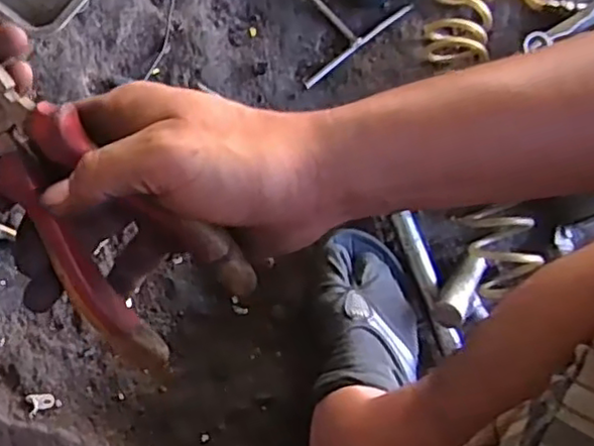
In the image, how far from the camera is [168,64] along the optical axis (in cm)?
80.5

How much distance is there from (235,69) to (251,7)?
9.0cm

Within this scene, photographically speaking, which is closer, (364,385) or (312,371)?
(364,385)

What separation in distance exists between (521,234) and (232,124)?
2.021ft

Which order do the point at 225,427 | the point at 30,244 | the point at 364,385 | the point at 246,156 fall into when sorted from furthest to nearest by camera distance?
the point at 225,427 → the point at 364,385 → the point at 30,244 → the point at 246,156

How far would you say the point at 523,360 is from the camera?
0.406 metres

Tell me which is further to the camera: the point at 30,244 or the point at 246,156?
the point at 30,244

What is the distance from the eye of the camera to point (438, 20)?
0.852 meters

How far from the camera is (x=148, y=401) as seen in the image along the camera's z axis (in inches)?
28.93

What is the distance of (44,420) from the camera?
2.303 feet

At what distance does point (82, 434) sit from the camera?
708 millimetres

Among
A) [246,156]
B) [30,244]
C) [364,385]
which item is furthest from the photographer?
[364,385]

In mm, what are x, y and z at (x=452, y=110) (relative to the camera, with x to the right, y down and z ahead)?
(61, -46, 281)

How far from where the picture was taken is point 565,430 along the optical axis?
13.95 inches

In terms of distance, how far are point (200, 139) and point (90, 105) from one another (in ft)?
0.224

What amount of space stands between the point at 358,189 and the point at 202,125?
7.2 centimetres

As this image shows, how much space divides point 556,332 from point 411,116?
0.542 ft

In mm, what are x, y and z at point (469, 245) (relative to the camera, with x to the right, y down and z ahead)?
(191, 23, 818)

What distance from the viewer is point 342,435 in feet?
2.033

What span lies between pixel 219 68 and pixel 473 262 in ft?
1.211

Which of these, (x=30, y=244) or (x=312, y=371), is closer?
(x=30, y=244)

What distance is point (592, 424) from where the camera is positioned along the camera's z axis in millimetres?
343

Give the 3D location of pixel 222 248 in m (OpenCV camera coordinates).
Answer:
(-0.036, 0.011, 0.306)
